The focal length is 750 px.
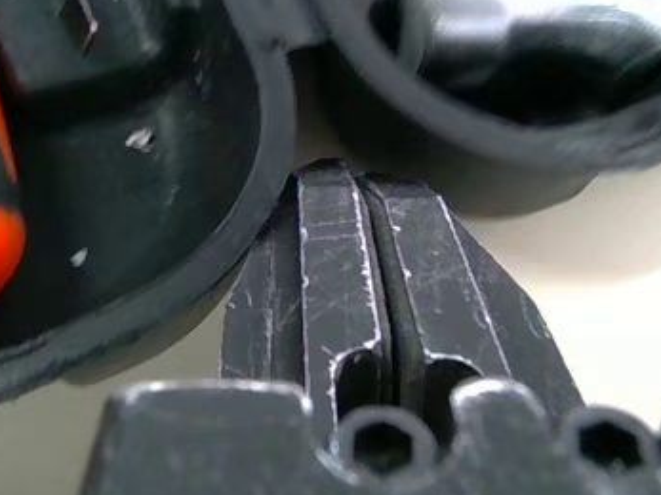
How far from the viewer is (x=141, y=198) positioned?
0.118m

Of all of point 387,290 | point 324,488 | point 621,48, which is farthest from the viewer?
point 621,48

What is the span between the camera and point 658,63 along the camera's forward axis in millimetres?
114

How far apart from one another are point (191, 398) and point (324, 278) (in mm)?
22

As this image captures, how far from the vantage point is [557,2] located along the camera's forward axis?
0.108 metres

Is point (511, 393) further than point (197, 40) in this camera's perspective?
No

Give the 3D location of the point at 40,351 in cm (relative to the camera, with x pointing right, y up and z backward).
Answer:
(-2.8, -1.0, -7.3)

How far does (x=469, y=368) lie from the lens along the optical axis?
6.3cm

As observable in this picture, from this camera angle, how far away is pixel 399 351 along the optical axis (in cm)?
6.7

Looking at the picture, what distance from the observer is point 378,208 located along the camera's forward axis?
0.081 meters

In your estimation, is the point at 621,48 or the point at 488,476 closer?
the point at 488,476

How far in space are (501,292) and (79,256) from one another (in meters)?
0.069

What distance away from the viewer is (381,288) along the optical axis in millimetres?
71

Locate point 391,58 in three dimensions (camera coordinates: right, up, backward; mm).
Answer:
(9, 28, -108)

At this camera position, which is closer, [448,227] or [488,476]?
[488,476]

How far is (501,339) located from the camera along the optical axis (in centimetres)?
6.6

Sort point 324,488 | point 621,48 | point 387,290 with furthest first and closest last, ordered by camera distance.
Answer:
point 621,48 > point 387,290 > point 324,488

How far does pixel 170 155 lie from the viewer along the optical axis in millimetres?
119

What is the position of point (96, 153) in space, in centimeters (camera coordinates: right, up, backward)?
(-3.8, 1.5, -12.0)

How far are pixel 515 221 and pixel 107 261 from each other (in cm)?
6.7

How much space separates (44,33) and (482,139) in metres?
0.069

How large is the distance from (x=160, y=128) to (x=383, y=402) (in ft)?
0.231

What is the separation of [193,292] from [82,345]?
0.039 feet
